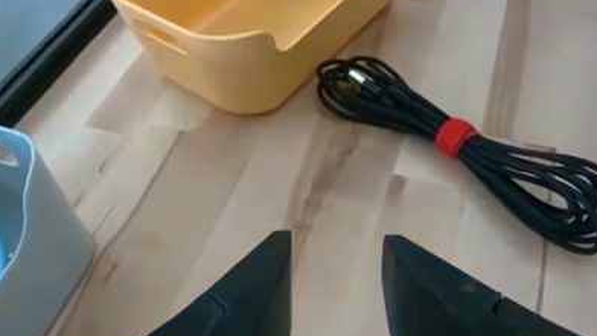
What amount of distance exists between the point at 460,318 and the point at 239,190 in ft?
0.777

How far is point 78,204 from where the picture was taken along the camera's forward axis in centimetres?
30.6

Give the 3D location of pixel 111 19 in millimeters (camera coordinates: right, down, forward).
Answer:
(-162, -130, 425)

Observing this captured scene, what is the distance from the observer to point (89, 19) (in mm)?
409

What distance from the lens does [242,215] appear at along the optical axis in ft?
0.941

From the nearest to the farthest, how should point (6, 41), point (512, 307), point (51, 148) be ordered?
point (512, 307) → point (51, 148) → point (6, 41)

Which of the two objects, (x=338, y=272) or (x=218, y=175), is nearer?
(x=338, y=272)

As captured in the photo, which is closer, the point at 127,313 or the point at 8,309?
the point at 8,309

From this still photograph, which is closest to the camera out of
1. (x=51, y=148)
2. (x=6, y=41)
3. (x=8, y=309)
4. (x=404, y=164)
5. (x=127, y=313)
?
(x=8, y=309)

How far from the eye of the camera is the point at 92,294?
267mm

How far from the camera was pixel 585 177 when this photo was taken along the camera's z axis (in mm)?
249

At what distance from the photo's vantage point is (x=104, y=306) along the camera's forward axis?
0.857 ft

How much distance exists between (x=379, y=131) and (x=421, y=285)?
0.239 m

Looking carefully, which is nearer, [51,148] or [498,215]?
[498,215]

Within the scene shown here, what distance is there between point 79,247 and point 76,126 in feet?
0.380

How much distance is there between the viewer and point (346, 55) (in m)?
0.360

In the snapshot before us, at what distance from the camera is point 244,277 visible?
82 mm

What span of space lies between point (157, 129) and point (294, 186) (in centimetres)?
10.9

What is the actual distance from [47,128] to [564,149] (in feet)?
1.121

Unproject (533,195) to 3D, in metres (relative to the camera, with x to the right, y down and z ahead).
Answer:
(0.129, 0.015, 0.270)

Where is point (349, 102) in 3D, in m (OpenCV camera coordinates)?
(0.032, -0.042, 0.315)

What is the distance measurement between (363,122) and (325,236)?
8.4cm

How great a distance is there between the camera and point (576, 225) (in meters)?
0.240
